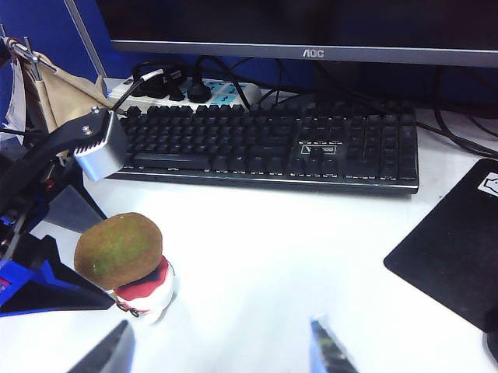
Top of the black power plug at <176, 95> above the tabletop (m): 0.066
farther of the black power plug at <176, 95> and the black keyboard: black power plug
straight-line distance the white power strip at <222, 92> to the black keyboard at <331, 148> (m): 0.244
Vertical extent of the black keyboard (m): 0.052
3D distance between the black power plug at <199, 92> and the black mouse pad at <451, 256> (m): 0.420
